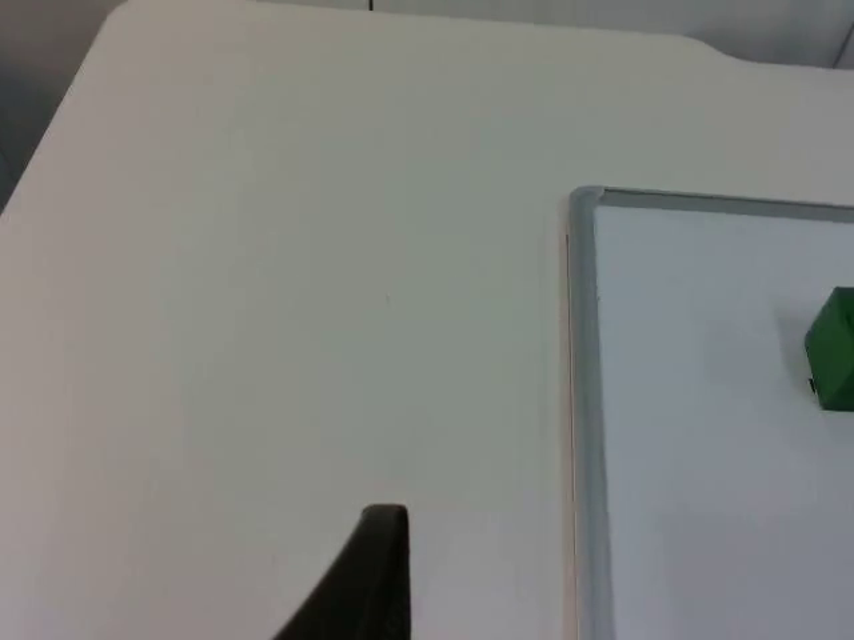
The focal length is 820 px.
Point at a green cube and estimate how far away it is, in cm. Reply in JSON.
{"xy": [834, 350], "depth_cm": 44.4}
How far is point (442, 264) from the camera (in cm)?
51.9
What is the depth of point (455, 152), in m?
0.583
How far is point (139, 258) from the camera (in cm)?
51.1
